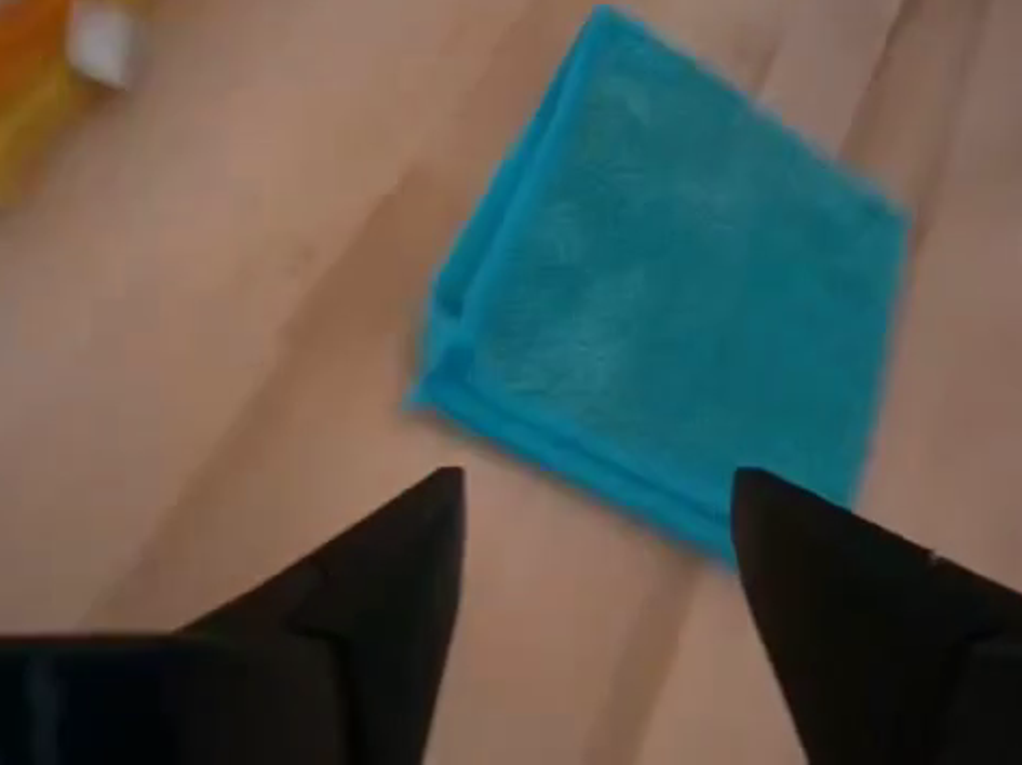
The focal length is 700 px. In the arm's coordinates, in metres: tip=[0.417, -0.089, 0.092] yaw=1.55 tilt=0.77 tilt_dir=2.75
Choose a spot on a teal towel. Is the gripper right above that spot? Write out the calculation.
Teal towel: at (666, 286)
Going straight down, the gripper lands at: (472, 563)
Gap right in the picture ≈ 0.061 m
Gap up in the picture ≈ 0.091 m
Picture right, in the arm's axes = (cos(yaw), sin(yaw)) = (cos(1.55), sin(1.55)) = (0.021, 1.000)
Picture up, in the arm's axes = (-sin(yaw), cos(yaw)) = (-1.000, 0.021)
Move = gap right * picture right + gap up * picture up = 0.061 * (0.021, 1.000) + 0.091 * (-1.000, 0.021) = (-0.090, 0.063) m
New position = tip + move = (0.417, -0.089) + (-0.090, 0.063) = (0.327, -0.026) m
Distance to move = sqrt((-0.090)^2 + 0.063^2) = 0.110 m
Lined up (within 0.02 m)? 0.110 >= 0.02, so no
